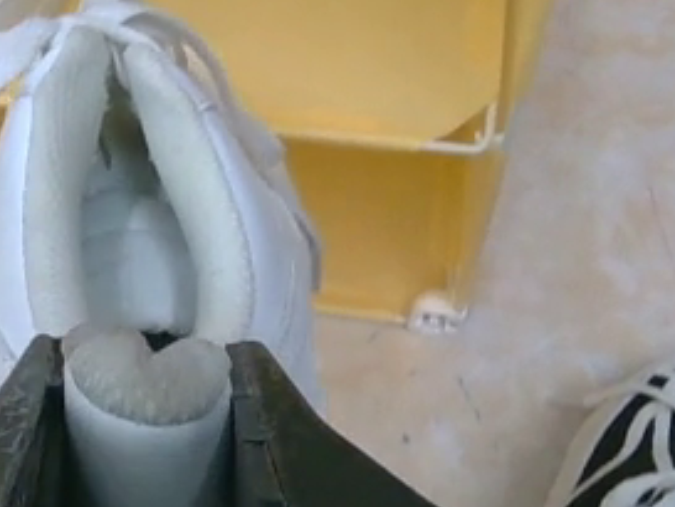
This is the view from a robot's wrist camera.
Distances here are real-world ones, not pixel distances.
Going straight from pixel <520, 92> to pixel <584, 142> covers 23.8 centimeters.
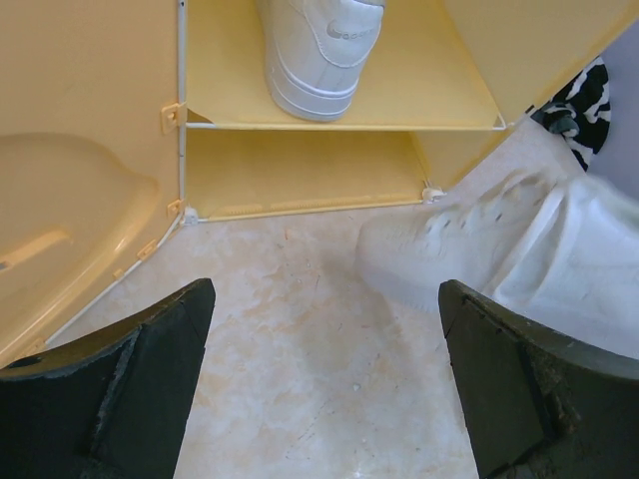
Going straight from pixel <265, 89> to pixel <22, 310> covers 25.7 centimeters.
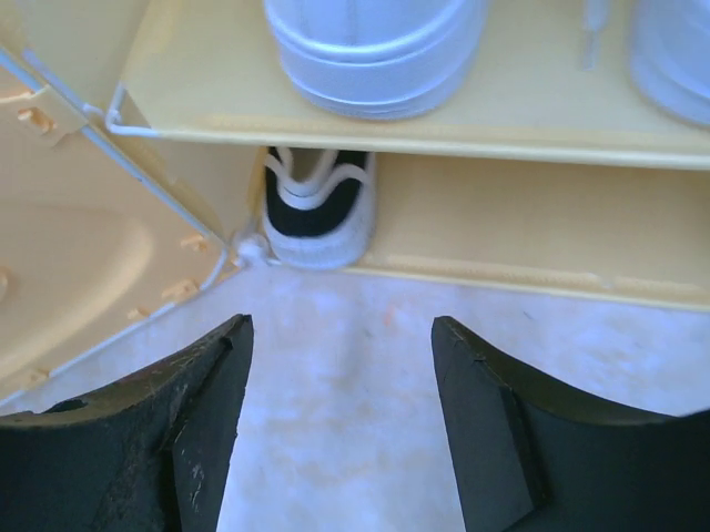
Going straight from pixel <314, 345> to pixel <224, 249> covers 8.8 centimeters.
